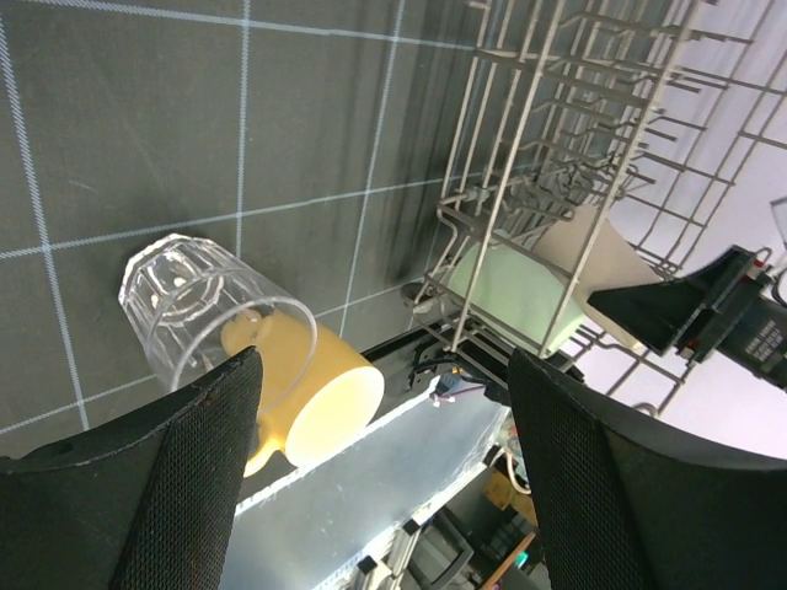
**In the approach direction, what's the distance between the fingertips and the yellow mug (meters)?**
0.063

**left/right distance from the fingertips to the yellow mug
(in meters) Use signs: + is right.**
-0.034

